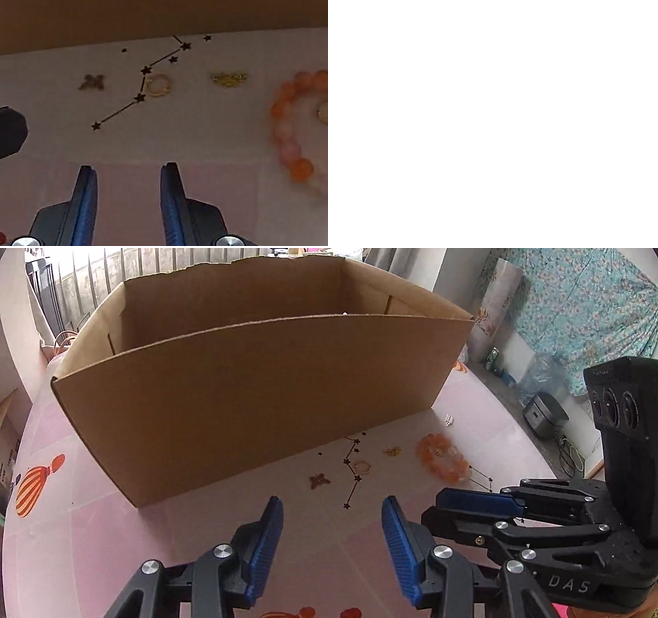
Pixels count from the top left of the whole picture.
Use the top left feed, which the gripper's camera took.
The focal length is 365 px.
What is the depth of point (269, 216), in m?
0.125
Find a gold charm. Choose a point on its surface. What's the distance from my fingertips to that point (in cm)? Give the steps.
Where the fingertips would meet: pixel (135, 190), depth ≈ 12.9 cm
Gold charm: pixel (230, 78), depth ≈ 16.7 cm
Forward = object depth - fingertip depth = 16.7 - 12.9 = 3.8 cm
Right of the fingertips ≈ 4.5 cm
Down from the fingertips ≈ -4.2 cm
Total distance = sqrt(forward^2 + right^2 + down^2) = sqrt(3.8^2 + 4.5^2 + (-4.2)^2) = 7.2 cm
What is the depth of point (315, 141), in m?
0.135
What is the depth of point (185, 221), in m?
0.084
